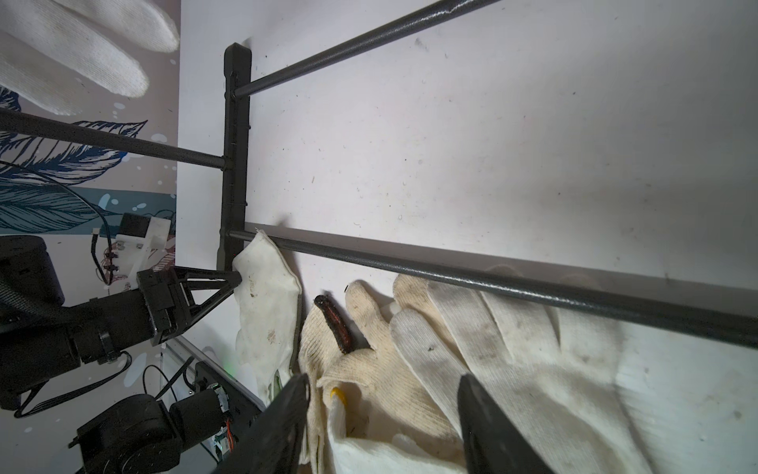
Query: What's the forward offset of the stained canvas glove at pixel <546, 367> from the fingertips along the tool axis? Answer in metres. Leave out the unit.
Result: 0.055
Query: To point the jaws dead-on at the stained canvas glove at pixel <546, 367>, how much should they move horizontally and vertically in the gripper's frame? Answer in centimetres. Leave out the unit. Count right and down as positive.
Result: (10.5, 5.9)
